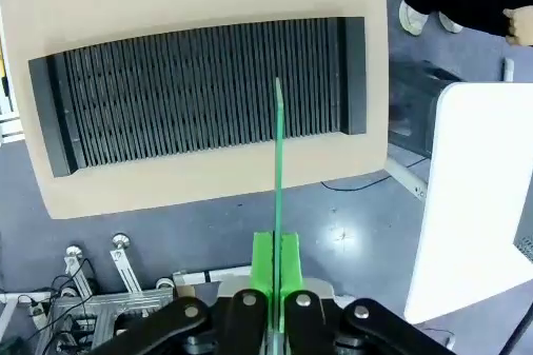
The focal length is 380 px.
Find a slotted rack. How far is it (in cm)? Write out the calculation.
Position in the image: (197, 97)
Edge pixels: (194, 29), (211, 147)
Span in pixels = √((211 − 194)² + (147 − 29)²) = 119 px
True span ≈ 17.4 cm
Depth = focal length × true span / span in pixels = 380 × 17.4 / 119 = 55.6 cm
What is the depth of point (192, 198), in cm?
60.4
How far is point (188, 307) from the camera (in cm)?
9.7
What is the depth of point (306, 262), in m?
1.816
